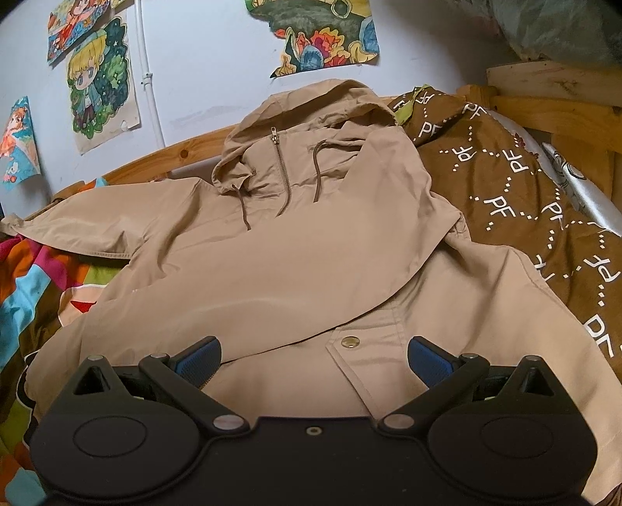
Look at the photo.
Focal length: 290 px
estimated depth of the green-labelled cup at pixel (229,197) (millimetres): Green-labelled cup not visible
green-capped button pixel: Not in this picture
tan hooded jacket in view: Yes
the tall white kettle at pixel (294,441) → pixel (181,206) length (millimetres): Not in the image
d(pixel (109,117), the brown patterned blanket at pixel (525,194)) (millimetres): 902
